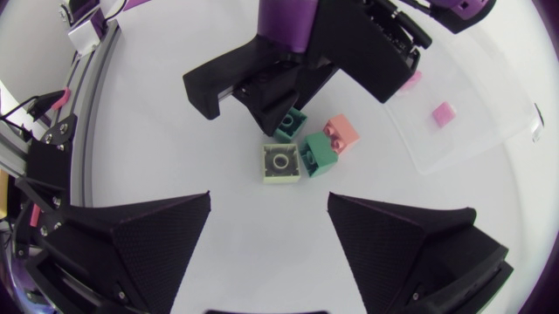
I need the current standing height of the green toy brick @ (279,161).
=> 22 mm
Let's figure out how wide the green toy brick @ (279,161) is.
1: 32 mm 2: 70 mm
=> 1
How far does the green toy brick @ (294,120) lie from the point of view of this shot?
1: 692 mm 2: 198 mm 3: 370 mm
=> 2
